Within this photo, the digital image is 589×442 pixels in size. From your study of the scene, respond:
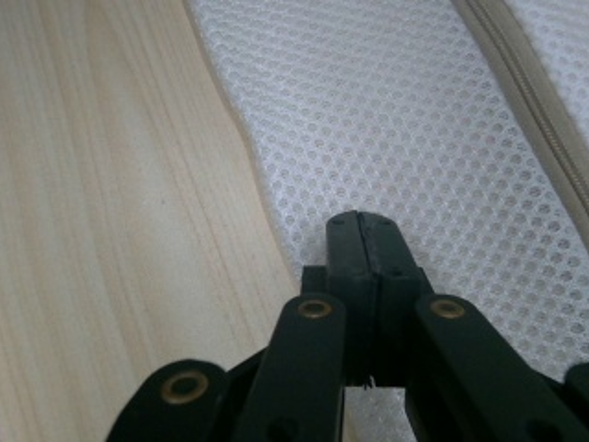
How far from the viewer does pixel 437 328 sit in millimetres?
57

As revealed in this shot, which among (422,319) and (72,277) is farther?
(72,277)

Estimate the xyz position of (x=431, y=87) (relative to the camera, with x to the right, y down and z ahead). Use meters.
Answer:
(0.041, -0.040, 0.118)

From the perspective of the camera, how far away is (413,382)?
2.62 inches

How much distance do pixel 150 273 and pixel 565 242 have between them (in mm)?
119

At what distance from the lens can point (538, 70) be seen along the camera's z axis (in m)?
0.113

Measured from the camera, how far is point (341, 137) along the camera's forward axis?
4.72 inches

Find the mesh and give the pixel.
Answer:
(394, 139)

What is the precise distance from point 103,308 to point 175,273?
24 mm

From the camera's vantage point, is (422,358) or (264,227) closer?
(422,358)

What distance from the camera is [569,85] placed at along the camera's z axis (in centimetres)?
11.1

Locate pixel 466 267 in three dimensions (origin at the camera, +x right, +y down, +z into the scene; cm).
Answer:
(4.8, 1.3, 10.8)

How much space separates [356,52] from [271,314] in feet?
0.275

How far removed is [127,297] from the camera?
123mm

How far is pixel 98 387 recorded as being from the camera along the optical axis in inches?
4.72

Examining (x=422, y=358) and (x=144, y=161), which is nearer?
(x=422, y=358)

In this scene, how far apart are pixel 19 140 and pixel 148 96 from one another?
0.045 metres

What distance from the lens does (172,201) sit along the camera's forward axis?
0.125 meters
